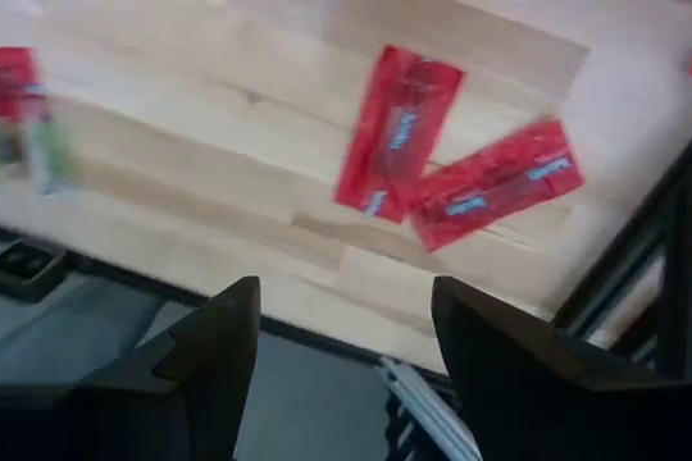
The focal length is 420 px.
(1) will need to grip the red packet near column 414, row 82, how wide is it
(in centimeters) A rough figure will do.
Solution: Just about 5 cm.
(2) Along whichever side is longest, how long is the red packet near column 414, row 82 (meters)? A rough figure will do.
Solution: It's 0.12 m long.
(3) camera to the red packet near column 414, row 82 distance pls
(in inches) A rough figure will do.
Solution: The camera is 11 in from the red packet near column 414, row 82.
